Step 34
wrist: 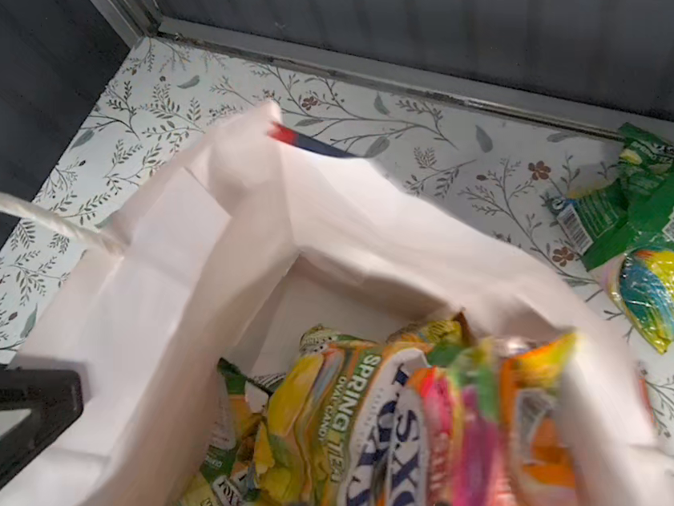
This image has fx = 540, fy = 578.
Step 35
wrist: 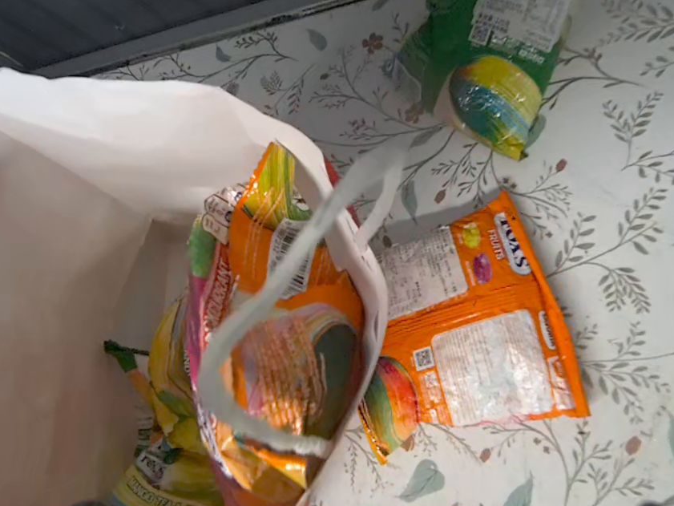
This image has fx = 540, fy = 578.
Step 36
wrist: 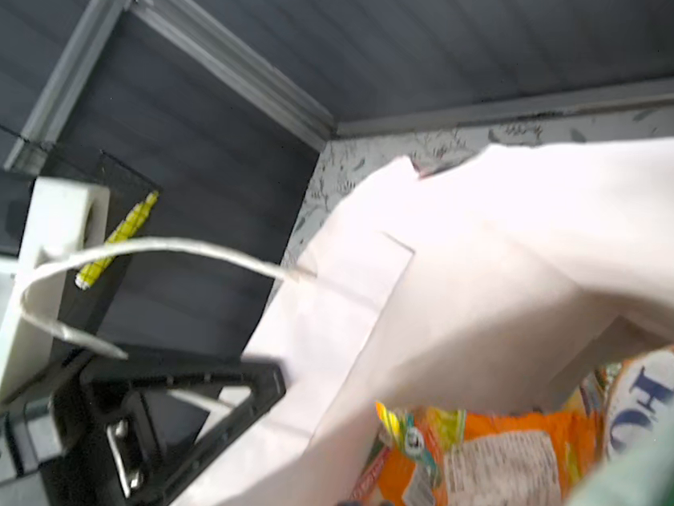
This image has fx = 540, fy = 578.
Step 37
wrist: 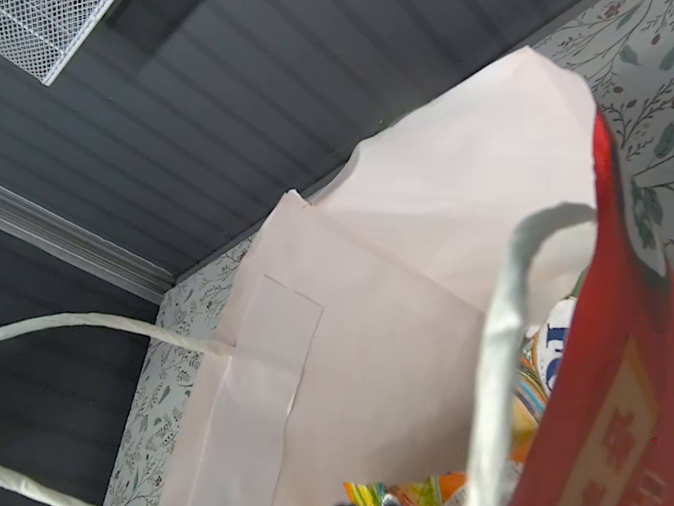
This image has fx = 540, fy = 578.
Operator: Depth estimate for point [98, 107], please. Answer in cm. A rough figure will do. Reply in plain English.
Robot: Somewhere near 76 cm.
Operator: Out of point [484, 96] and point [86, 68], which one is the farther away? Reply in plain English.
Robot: Point [86, 68] sits farther back.
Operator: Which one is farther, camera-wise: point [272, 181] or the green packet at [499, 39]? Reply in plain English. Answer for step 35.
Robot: The green packet at [499, 39], by depth.
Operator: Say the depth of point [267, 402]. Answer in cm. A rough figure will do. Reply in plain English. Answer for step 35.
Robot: 16 cm, roughly.
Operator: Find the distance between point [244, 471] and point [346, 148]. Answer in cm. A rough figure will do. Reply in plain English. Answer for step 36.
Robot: They're about 67 cm apart.
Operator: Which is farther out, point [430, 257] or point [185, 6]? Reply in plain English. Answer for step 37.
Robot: Point [185, 6].
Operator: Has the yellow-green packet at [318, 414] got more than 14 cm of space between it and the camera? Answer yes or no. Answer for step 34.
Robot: yes
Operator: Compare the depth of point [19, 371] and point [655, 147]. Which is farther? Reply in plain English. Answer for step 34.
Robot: That's point [655, 147].
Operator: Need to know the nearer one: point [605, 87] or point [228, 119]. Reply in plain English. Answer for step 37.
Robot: Looks like point [605, 87].
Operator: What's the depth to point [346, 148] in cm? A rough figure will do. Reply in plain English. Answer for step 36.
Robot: Roughly 85 cm from the viewpoint.
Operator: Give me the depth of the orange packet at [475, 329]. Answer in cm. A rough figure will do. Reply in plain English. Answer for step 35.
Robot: 32 cm or so.
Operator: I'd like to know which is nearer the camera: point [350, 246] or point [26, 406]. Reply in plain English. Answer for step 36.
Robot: Should be point [26, 406].
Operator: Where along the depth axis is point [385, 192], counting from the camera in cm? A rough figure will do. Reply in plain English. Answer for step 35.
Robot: It's roughly 41 cm from the lens.
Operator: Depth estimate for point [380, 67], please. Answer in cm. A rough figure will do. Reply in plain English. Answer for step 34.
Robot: Approximately 54 cm.
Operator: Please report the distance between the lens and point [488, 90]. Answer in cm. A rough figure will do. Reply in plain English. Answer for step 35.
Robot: Maybe 35 cm.
